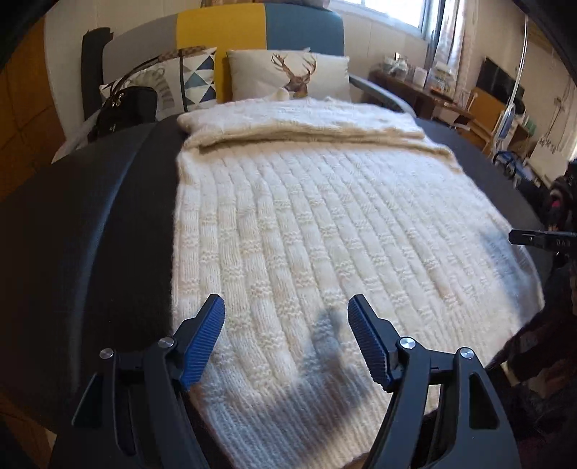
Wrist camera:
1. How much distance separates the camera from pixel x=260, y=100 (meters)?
About 0.357 meters
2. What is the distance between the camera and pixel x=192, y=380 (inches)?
About 2.6 inches
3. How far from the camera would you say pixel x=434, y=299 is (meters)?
About 0.141 meters
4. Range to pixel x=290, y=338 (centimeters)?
About 12.4 centimeters
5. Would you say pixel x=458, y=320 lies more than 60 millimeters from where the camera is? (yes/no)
Yes
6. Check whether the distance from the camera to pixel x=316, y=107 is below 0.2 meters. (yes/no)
No
